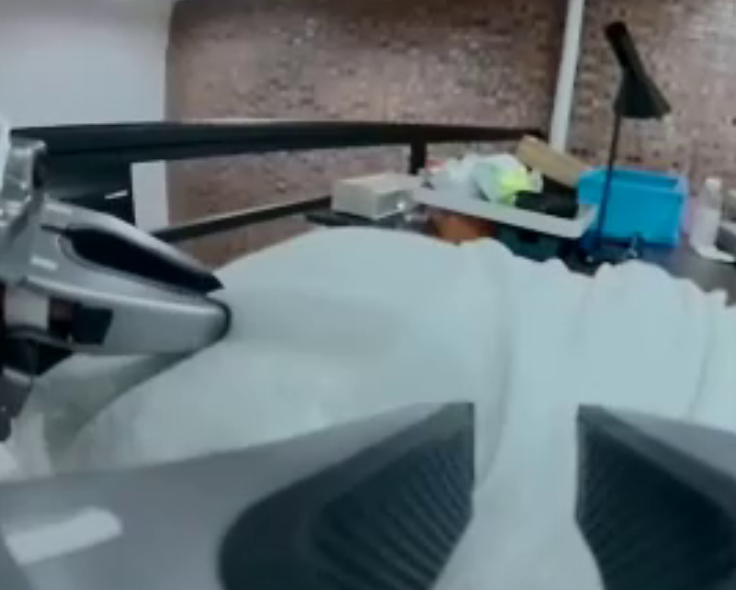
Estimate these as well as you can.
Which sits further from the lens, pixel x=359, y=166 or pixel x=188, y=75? Pixel x=188, y=75
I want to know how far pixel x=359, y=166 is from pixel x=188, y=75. 3.34 metres
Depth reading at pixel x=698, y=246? 0.82 metres
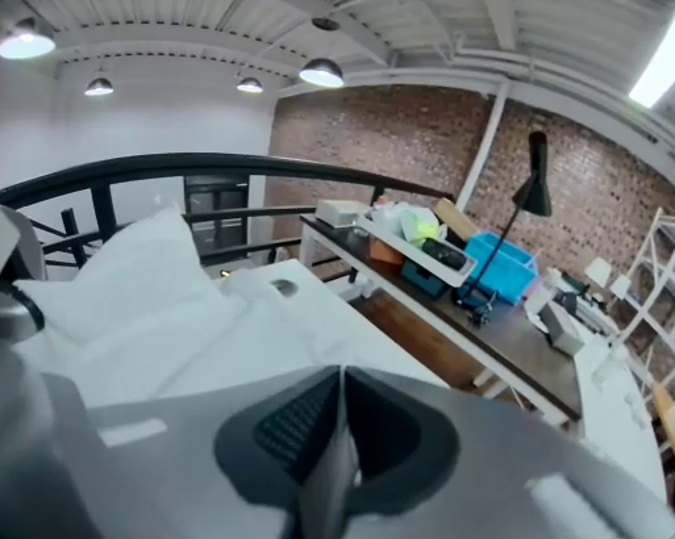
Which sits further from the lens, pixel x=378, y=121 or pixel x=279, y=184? Pixel x=279, y=184
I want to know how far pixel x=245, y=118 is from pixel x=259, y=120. 0.44 metres
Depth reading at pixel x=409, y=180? 2.63 metres
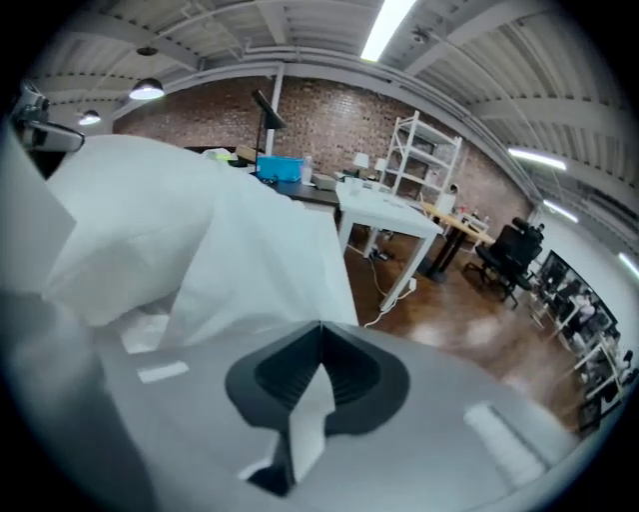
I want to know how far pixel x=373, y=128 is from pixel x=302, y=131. 1.26 metres
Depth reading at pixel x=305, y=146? 2.34 metres
